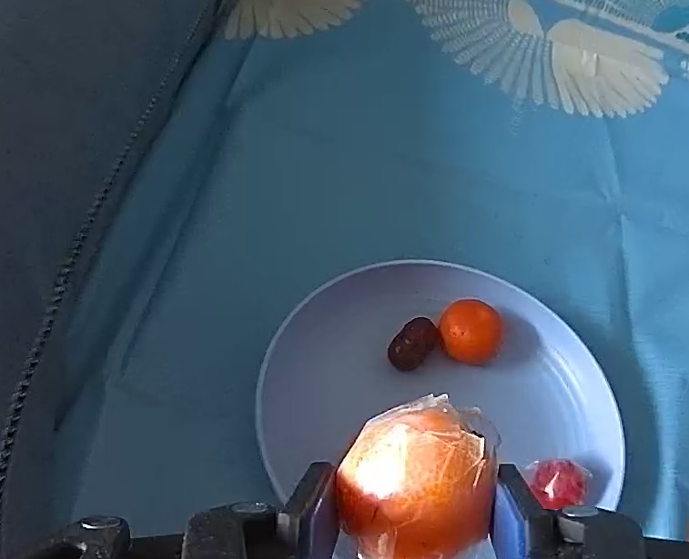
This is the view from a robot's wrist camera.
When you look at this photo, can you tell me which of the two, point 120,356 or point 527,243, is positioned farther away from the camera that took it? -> Point 527,243
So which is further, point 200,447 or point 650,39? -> Point 650,39
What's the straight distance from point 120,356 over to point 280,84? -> Approximately 25.3 cm
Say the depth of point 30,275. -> Approximately 28.7 cm
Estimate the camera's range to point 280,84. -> Approximately 49.3 cm
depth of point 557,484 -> Approximately 31.5 cm
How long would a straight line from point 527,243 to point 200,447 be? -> Approximately 25.6 cm
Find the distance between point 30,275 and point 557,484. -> Approximately 27.2 cm
